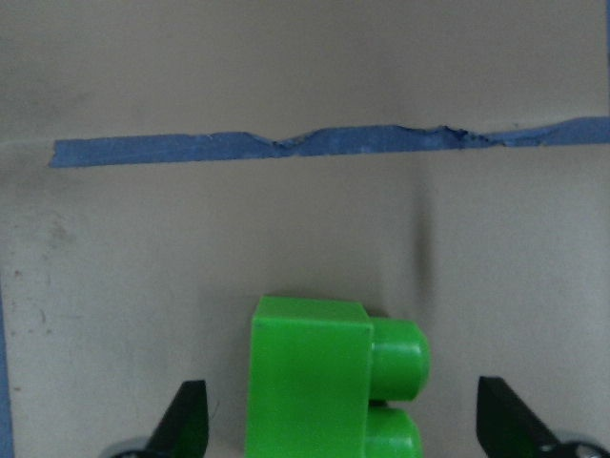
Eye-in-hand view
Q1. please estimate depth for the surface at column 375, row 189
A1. ~16.6 centimetres

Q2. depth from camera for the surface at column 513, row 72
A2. ~16.5 centimetres

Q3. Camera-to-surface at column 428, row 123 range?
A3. ~16.5 centimetres

